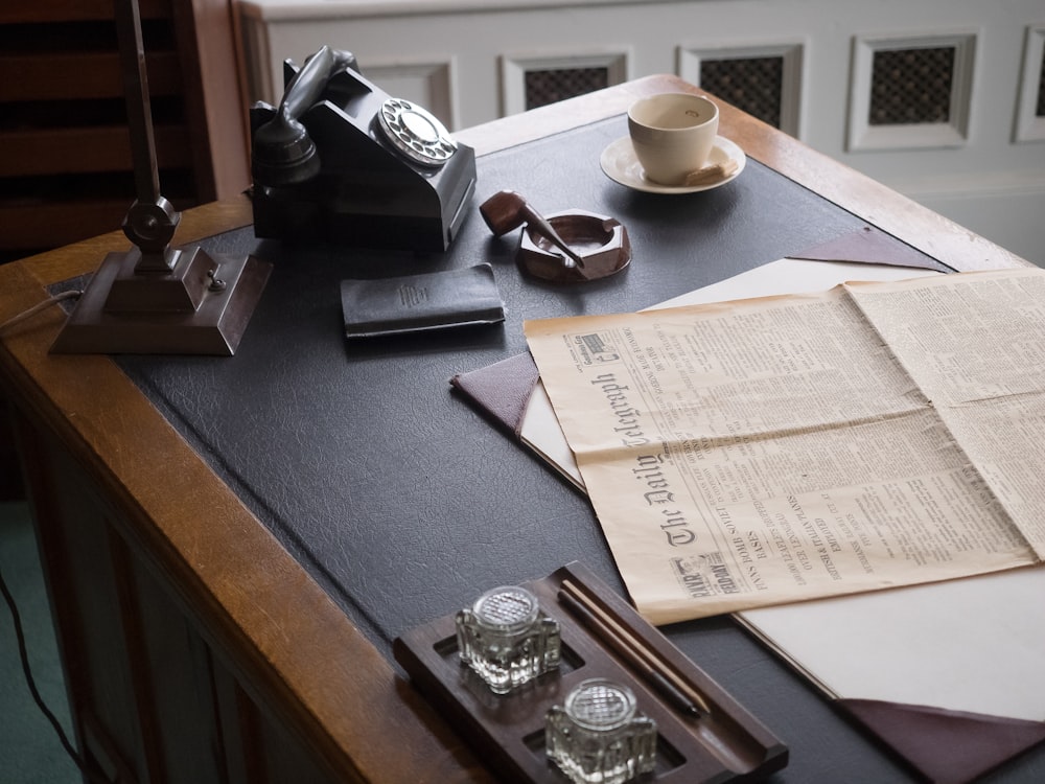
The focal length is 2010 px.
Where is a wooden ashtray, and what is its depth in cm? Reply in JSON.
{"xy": [580, 238], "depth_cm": 198.8}
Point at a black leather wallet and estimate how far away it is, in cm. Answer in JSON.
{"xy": [420, 302], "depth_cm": 187.2}
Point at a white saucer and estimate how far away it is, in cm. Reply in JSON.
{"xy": [637, 180], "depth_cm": 207.8}
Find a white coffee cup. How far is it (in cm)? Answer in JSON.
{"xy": [672, 135], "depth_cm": 202.6}
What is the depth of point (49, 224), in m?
2.649
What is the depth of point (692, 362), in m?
1.790
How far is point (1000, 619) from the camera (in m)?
1.526
